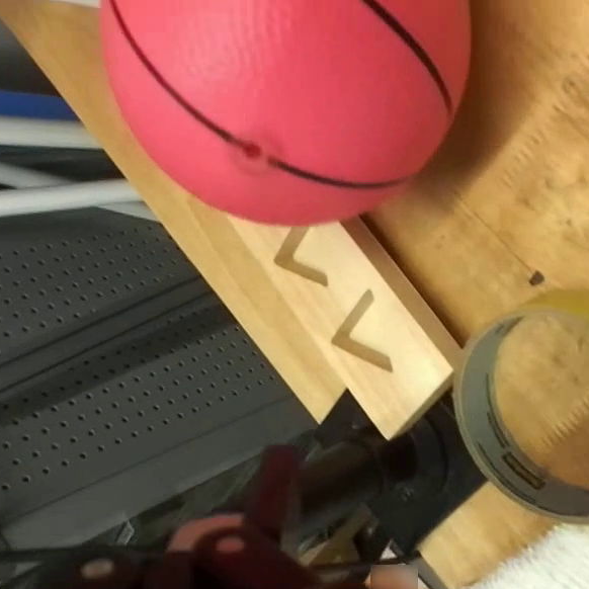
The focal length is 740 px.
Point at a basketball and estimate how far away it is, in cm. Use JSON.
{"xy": [286, 102], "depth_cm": 20.3}
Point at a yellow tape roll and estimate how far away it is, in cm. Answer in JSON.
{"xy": [574, 405], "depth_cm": 28.4}
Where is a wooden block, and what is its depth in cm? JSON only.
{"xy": [368, 323], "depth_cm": 31.4}
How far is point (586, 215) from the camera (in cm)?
25.9
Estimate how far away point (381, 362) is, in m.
0.32
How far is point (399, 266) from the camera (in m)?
0.32
